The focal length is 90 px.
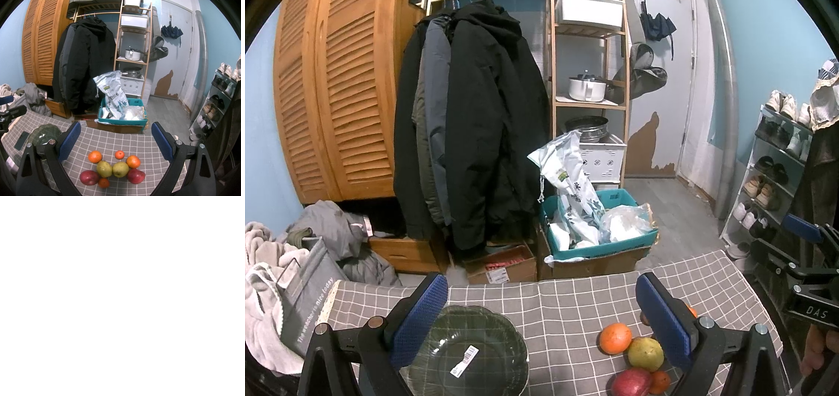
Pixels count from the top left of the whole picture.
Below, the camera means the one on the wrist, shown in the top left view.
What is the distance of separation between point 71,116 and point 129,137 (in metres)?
0.86

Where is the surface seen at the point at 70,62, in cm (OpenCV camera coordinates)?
(-32.5, -24.6, 57.3)

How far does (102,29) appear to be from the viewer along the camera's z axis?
0.63 metres

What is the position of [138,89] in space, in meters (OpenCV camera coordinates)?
(0.204, -0.074, 0.825)

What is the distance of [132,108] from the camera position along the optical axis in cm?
64.5

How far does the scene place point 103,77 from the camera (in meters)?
0.61

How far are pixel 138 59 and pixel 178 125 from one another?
102.0 centimetres

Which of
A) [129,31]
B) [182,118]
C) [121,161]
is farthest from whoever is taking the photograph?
[182,118]

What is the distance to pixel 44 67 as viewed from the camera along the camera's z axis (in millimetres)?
697

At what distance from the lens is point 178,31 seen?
0.91 meters

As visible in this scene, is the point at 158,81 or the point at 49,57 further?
the point at 158,81

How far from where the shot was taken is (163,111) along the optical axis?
1.33 metres

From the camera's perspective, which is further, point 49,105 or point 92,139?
point 49,105

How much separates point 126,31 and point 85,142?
3.457 feet

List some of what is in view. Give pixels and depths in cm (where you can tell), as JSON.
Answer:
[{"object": "shoe rack", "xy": [218, 96]}, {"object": "wooden shelf", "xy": [131, 61], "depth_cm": 75.9}, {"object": "grey checked tablecloth", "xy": [114, 142], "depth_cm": 43.8}, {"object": "black phone", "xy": [21, 142]}]

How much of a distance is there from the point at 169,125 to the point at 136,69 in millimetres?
848

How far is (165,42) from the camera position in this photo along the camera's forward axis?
1201 millimetres

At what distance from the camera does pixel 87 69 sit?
2.126 feet
